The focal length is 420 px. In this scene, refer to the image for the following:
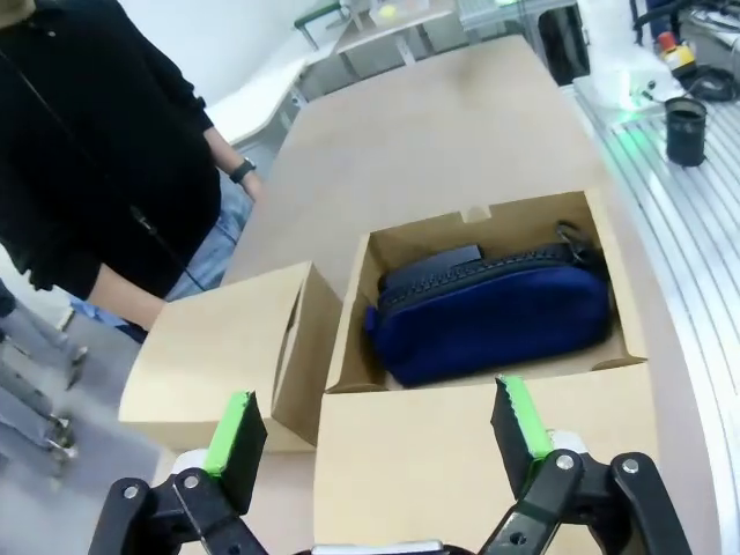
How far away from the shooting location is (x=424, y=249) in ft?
1.435

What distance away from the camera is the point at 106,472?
1.620 meters

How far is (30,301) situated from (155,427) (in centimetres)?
314.9

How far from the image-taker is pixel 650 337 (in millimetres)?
315

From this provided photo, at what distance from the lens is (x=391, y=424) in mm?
287

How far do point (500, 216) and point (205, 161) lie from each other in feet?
1.911

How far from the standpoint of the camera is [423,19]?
62.77 inches

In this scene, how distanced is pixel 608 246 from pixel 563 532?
21.4cm

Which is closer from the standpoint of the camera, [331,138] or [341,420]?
[341,420]

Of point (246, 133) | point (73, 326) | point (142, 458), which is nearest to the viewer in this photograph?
point (246, 133)

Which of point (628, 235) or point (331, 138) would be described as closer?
point (628, 235)

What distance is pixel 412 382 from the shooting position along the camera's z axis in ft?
1.279

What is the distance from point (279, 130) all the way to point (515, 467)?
1351 mm

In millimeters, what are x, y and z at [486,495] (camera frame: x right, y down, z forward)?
(73, 133, 234)

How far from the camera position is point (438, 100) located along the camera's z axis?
2.468 feet

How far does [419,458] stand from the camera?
26.6 centimetres

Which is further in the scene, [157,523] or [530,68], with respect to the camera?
[530,68]

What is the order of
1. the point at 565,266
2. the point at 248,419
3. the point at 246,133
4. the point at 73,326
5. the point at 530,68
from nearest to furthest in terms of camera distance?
the point at 248,419, the point at 565,266, the point at 530,68, the point at 246,133, the point at 73,326

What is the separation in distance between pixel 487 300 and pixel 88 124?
59.7 cm

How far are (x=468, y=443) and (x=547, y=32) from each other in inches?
88.08

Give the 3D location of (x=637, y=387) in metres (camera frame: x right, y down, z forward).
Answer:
(0.170, 0.066, 0.223)

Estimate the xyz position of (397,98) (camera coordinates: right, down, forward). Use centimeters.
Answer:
(5.8, -38.9, 82.4)

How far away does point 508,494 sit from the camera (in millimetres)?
229
